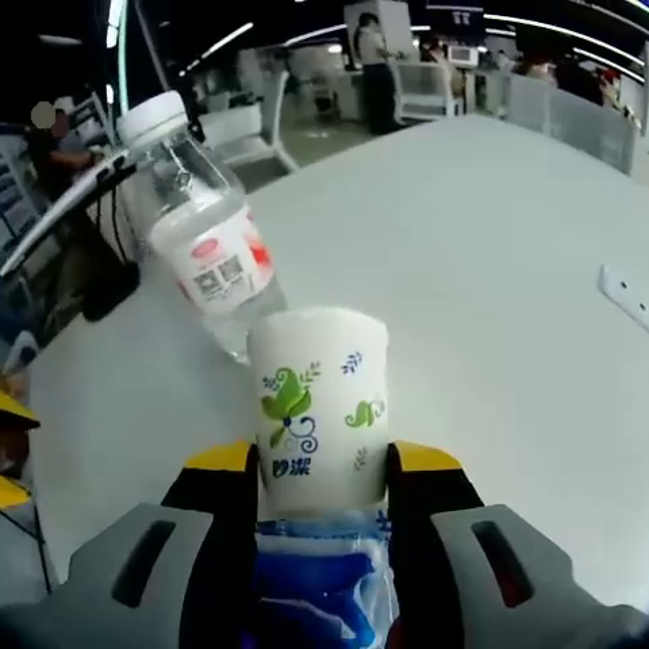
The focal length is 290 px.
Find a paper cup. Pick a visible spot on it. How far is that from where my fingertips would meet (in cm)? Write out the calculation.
Where the fingertips would meet: pixel (337, 433), depth ≈ 12.8 cm
Paper cup: pixel (317, 358), depth ≈ 11.0 cm
Forward = object depth − fingertip depth = 11.0 − 12.8 = -1.8 cm
Right of the fingertips ≈ -1.0 cm
Down from the fingertips ≈ -3.9 cm
Straight-line distance = √(forward² + right² + down²) = √((-1.8)² + (-1.0)² + (-3.9)²) = 4.4 cm
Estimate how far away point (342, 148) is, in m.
2.471
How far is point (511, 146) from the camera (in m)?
0.402
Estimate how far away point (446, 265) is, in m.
0.226
